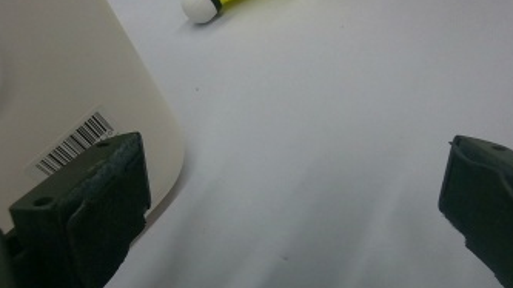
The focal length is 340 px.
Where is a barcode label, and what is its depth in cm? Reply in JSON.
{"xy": [94, 130], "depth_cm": 11.1}
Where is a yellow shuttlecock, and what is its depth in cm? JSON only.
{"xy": [208, 3], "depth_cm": 24.5}
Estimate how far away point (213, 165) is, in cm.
16.8
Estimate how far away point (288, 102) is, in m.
0.183
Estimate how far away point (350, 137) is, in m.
0.157
